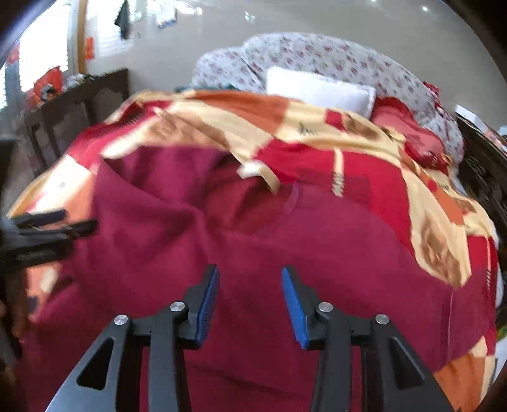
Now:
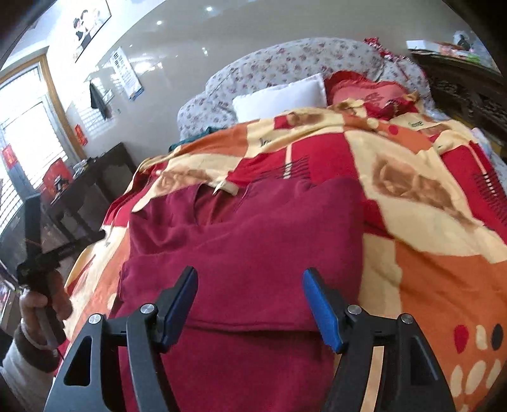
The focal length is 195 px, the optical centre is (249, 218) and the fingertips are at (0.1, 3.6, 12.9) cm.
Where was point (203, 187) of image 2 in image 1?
[226, 160]
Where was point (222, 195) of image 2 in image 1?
[257, 185]
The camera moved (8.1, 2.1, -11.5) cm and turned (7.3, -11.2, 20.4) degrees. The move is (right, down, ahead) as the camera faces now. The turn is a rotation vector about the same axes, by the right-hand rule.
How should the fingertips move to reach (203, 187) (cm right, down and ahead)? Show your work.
In image 1: (226, 160)
Lens distortion: small
With the camera's turn undone = (226, 160) rotated by (-7.3, 11.2, -20.4) degrees = (250, 191)
Shift in x = 250 - 203 = 47 px
Pixels from centre = 250 - 249 = 1 px
Depth = (focal length * move right - pixels from centre * move ahead) / shift = (195 * 8.1 - 1 * (-11.5)) / 47 = (1579.5 - (-11.5)) / 47 = 1591 / 47 = 33.9 cm
Right of the camera ≈ -8.2 cm
Down from the camera ≈ -5.5 cm
Offset = (right, down, depth) - fingertips = (-8.2, -5.5, 33.9) - (0.1, 3.6, 12.9) = (-8.3, -9.1, 21.0) cm
Between the fingers? no
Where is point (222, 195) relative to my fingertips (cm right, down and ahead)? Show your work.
In image 1: (257, 185)
Lens distortion: small
With the camera's turn undone = (257, 185) rotated by (-7.3, 11.2, -20.4) degrees = (287, 202)
Shift in x = 287 - 222 = 65 px
Pixels from centre = 287 - 249 = 38 px
Depth = (focal length * move right - pixels from centre * move ahead) / shift = (195 * 8.1 - 38 * (-11.5)) / 65 = (1579.5 - (-437)) / 65 = 2016.5 / 65 = 31.0 cm
Right of the camera ≈ -4.5 cm
Down from the camera ≈ -3.8 cm
Offset = (right, down, depth) - fingertips = (-4.5, -3.8, 31.0) - (0.1, 3.6, 12.9) = (-4.6, -7.4, 18.1) cm
Between the fingers? no
